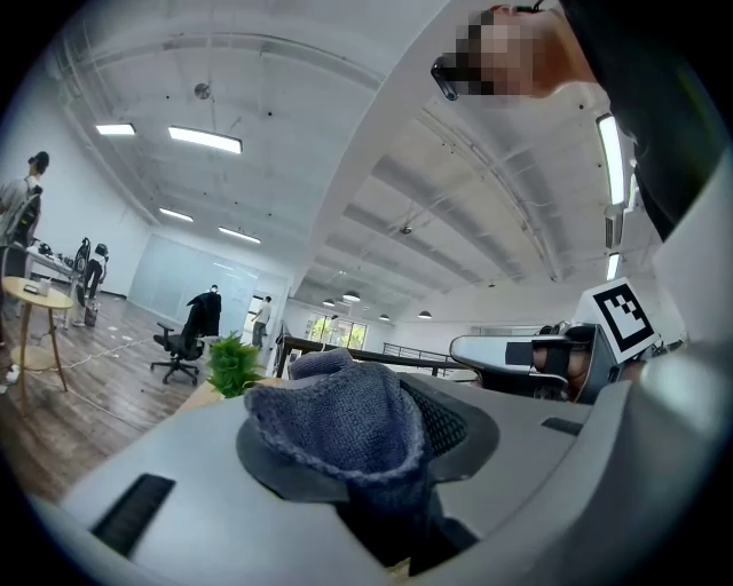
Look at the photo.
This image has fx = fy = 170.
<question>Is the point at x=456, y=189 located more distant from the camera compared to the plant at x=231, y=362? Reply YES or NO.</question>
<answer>YES.</answer>
